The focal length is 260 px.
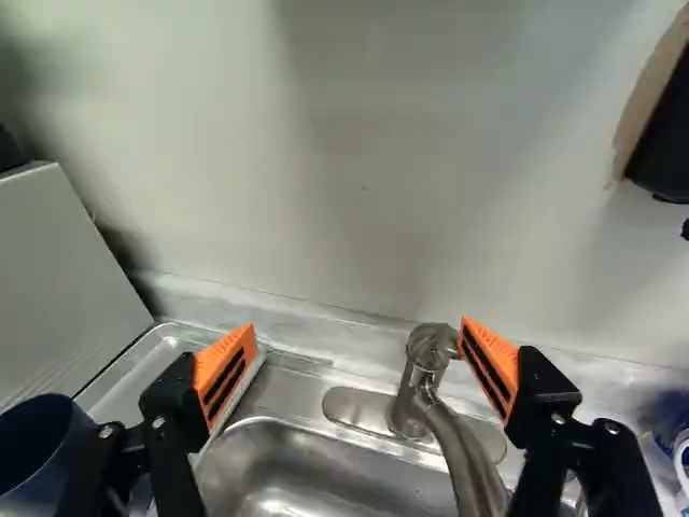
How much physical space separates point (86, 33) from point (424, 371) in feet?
1.77

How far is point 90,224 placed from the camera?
357 millimetres

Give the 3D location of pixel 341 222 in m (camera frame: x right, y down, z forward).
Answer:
(-0.016, -0.061, 0.339)

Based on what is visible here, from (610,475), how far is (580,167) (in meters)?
0.26

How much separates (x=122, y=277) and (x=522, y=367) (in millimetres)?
538

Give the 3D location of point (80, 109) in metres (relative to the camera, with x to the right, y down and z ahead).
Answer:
(-0.373, -0.219, 0.338)

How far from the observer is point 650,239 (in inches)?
10.18

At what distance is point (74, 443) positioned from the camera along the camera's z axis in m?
0.21

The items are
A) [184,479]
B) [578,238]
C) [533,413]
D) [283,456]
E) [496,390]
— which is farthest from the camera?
[283,456]

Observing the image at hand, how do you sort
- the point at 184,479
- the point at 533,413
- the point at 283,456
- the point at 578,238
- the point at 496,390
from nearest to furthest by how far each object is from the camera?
the point at 184,479, the point at 533,413, the point at 496,390, the point at 578,238, the point at 283,456

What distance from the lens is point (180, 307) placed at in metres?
0.50

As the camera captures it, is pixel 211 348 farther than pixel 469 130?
No

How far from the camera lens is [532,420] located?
108mm

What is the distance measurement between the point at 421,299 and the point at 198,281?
40.2cm

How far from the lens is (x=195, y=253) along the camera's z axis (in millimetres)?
445

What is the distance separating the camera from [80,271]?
1.157 ft

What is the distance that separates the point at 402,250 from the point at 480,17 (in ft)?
0.75

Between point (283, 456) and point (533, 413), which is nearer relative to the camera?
point (533, 413)

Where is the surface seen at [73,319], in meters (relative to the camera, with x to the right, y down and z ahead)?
(-0.393, 0.070, 0.353)

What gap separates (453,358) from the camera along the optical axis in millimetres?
271

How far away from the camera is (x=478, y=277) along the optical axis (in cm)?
33.4

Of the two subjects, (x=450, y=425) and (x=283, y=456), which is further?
(x=283, y=456)

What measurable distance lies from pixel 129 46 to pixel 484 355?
1.507 ft
